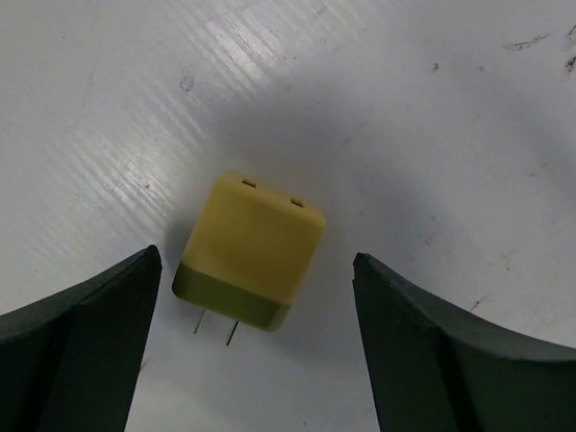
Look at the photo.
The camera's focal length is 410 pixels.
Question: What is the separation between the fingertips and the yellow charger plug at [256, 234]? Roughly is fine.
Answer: 2 centimetres away.

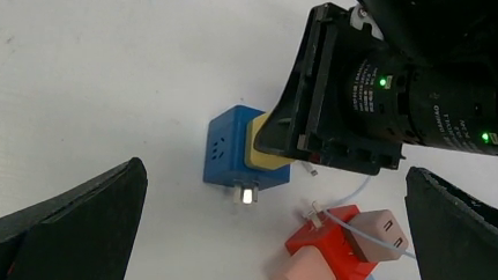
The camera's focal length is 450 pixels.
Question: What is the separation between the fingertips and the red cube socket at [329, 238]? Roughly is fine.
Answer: 27 centimetres away.

